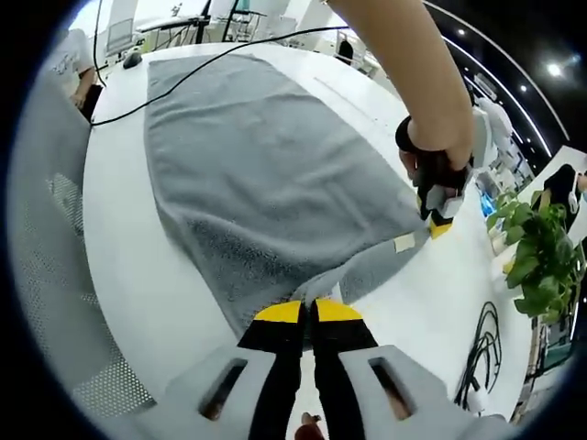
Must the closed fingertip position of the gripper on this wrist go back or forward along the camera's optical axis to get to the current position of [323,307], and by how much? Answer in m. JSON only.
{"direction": "back", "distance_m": 0.028}

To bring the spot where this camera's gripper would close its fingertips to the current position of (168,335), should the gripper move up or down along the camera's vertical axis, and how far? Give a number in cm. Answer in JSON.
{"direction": "down", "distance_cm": 3.4}

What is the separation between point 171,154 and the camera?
176 millimetres

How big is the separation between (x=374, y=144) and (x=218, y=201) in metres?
0.310

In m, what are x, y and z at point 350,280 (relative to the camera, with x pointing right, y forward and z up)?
(0.044, 0.175, -0.061)

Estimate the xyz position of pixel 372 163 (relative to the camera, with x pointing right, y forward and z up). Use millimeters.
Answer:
(115, 304, 87)

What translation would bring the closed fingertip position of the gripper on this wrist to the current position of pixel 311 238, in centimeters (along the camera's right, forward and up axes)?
(-0.4, 5.9, 3.3)

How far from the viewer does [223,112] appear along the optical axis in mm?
241

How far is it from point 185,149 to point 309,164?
154 millimetres

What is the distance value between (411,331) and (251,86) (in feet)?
1.540

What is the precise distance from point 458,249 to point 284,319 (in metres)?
0.367

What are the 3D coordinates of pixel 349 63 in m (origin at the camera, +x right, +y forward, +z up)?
(0.615, 1.974, 2.037)

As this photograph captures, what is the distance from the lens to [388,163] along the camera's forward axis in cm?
32.7

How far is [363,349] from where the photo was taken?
60 millimetres

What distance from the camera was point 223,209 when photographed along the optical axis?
169 mm

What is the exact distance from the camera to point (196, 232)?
0.149 meters

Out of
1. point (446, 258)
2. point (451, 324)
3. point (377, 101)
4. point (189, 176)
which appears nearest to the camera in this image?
point (189, 176)

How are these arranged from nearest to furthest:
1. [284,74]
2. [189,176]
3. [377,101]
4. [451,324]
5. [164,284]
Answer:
1. [164,284]
2. [189,176]
3. [451,324]
4. [284,74]
5. [377,101]

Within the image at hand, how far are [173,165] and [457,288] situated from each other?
1.434 ft

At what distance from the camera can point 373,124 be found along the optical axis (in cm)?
41.3

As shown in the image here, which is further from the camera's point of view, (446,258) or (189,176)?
(446,258)

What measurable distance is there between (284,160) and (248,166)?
0.047 m

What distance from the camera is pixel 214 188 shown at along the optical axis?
6.93 inches

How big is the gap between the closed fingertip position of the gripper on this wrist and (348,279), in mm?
56

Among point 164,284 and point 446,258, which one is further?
point 446,258

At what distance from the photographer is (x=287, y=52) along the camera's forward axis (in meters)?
0.615
